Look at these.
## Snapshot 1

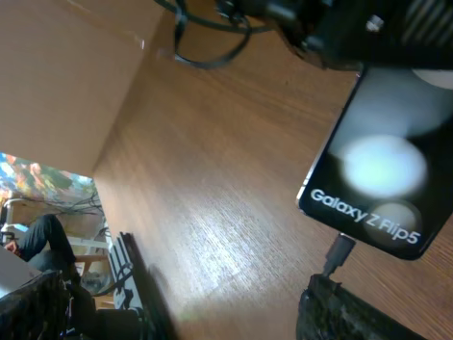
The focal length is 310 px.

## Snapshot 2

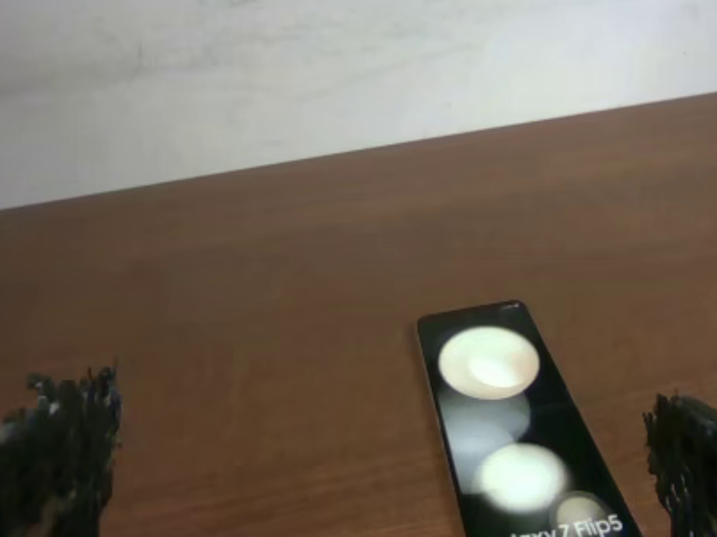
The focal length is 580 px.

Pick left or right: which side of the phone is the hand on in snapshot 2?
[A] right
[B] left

[B]

